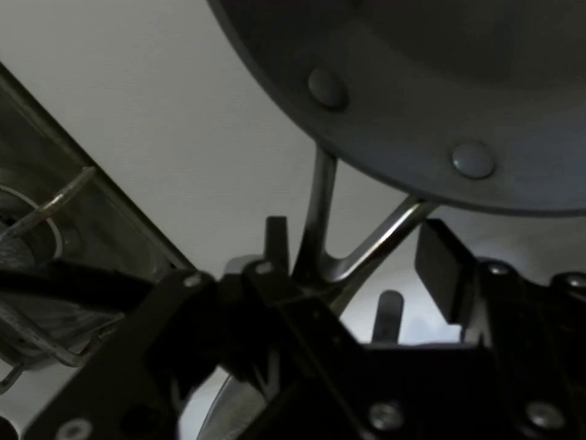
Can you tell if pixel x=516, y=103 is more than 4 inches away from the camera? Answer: Yes
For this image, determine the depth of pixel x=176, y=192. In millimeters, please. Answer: 254 millimeters
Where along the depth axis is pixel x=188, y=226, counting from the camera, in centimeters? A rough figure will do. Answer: 27 centimeters
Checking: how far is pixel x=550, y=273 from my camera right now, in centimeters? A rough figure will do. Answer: 25 centimeters
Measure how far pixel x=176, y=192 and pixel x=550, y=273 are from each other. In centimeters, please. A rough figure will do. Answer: 21 centimeters
